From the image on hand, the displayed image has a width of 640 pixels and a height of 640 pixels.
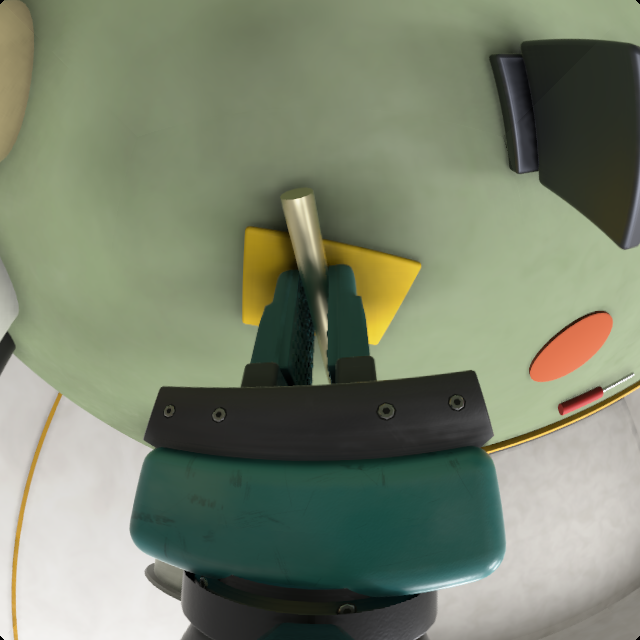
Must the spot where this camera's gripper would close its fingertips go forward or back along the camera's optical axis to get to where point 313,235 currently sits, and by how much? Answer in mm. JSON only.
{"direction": "back", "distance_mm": 35}

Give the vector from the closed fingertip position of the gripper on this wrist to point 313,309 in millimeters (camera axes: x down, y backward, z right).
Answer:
(6, 8, -4)

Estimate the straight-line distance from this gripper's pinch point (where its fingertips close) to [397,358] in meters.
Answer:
0.079

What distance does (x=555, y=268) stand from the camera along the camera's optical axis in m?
0.114

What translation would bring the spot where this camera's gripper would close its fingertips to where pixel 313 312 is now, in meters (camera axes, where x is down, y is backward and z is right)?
(0.007, 0.006, -0.004)

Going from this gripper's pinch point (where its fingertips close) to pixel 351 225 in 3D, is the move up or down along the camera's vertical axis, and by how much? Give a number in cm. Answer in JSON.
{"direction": "up", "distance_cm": 2.9}

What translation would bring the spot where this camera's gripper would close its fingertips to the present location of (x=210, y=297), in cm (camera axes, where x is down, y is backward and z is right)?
(-0.2, -1.1, -6.1)

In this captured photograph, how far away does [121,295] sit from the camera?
5.55 inches

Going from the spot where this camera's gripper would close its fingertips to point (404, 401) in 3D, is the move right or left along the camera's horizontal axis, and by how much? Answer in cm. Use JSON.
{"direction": "right", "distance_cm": 2.0}

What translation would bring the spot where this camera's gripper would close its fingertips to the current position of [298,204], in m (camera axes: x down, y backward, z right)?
(-0.029, 0.045, -0.008)

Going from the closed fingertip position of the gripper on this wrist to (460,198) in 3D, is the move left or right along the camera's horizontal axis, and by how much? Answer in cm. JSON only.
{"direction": "right", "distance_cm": 5.9}

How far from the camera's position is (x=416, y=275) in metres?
0.123

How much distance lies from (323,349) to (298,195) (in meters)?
0.083

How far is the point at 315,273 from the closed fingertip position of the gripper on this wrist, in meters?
0.025

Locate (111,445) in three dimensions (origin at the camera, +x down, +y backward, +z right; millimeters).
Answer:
(688, -1062, -1144)

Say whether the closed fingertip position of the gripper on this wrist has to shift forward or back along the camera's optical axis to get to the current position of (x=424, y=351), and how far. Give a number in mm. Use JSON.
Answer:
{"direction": "forward", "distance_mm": 41}

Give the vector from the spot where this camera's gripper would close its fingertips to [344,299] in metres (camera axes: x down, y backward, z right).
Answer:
(0.003, 0.032, 0.008)

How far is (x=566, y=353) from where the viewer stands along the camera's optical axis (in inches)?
6.63
